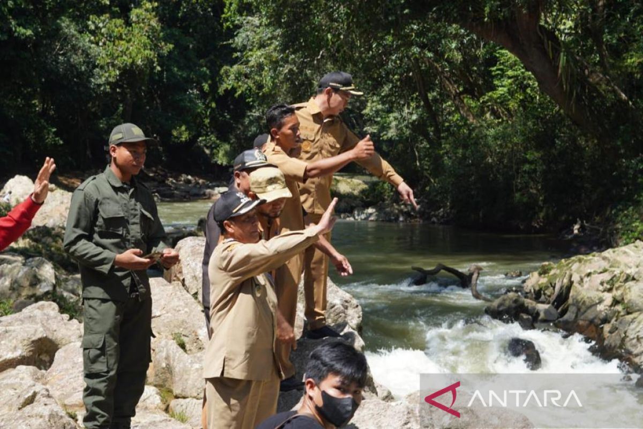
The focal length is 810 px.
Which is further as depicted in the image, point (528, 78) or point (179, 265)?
point (528, 78)

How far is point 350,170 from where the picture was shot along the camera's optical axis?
3491 cm

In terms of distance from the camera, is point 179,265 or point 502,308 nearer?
point 179,265

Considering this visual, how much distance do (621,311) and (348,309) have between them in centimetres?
559

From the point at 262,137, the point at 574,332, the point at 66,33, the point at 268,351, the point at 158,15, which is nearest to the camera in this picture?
the point at 268,351

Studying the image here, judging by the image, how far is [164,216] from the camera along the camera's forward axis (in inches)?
920

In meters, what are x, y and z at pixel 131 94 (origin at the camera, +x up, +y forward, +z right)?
(4.54, 30.48, -7.18)

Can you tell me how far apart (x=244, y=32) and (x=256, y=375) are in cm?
2220

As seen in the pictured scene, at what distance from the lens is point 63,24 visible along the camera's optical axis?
26.6 m

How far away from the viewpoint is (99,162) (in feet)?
109

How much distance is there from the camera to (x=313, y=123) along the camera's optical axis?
533 centimetres

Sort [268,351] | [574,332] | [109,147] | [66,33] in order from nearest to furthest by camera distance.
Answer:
1. [268,351]
2. [109,147]
3. [574,332]
4. [66,33]

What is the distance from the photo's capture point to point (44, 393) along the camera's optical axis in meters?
4.85

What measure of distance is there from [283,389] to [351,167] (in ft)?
98.1

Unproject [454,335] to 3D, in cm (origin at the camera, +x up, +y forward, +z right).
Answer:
(-160, 1062, 175)

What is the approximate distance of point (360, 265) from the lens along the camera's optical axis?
16047 mm

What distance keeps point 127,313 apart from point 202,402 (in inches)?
32.6

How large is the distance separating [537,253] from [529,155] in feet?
8.70

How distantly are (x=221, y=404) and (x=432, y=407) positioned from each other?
96.1 inches

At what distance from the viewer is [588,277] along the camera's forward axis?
11.6 meters

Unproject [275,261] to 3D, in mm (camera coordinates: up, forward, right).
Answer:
(-199, 3432, -195)

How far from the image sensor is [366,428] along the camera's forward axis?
444 centimetres

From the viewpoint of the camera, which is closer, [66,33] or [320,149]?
[320,149]
